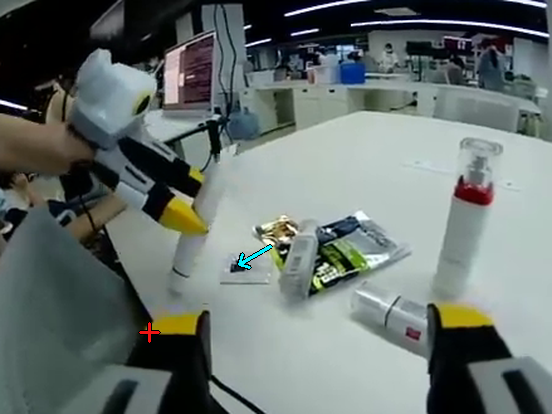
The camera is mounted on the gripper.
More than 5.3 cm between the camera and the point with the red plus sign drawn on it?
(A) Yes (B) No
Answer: A
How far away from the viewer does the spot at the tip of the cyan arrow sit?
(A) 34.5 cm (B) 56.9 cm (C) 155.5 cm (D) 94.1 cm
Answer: A
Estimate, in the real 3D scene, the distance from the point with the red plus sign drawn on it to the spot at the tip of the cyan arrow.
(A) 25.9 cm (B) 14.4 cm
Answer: A
